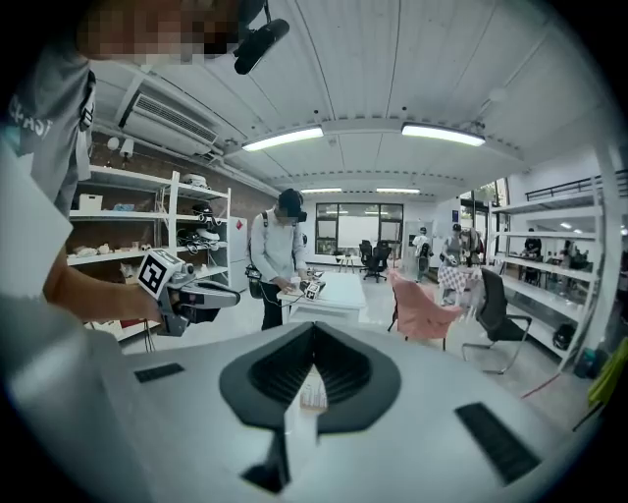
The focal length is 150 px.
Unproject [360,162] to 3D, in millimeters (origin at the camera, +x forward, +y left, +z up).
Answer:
(2780, -988, 1863)

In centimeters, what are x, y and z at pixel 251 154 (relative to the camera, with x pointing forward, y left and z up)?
(248.8, 120.8, 188.6)

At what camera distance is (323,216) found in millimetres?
4789

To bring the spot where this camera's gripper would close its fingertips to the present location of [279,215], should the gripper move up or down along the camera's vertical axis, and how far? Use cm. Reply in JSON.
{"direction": "up", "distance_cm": 29.9}

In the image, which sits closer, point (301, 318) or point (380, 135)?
point (301, 318)

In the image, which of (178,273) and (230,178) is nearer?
(178,273)

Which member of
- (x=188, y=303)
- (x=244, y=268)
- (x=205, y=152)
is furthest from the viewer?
(x=244, y=268)

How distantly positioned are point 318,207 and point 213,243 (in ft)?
11.555

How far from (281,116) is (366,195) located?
3.581 m

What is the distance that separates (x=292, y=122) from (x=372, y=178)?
232.1 cm

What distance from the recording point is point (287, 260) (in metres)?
1.187

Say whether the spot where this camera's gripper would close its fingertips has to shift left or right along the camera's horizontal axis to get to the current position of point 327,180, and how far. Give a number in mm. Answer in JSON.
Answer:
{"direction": "right", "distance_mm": 352}

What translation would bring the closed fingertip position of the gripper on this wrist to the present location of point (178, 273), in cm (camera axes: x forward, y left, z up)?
(10.5, 23.6, 1.3)

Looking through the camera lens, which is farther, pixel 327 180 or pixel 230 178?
pixel 327 180

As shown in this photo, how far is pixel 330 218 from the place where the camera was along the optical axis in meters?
4.750

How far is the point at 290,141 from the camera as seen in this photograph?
7.072 feet

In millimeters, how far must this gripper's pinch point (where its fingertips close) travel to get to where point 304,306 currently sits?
870

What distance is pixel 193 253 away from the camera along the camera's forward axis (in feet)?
5.267

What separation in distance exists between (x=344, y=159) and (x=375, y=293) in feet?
9.164

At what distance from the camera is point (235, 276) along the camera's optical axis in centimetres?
250.9

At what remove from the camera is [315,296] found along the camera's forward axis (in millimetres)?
868

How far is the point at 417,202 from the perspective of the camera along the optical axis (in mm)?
4140

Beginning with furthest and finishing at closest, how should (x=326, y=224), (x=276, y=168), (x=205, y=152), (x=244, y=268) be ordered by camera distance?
(x=326, y=224)
(x=276, y=168)
(x=244, y=268)
(x=205, y=152)

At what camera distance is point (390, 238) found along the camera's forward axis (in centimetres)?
450.0

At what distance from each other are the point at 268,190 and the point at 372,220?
324.7 centimetres

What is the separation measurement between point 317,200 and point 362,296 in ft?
14.081

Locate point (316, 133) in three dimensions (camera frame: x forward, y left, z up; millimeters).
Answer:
(1469, -34, 1379)
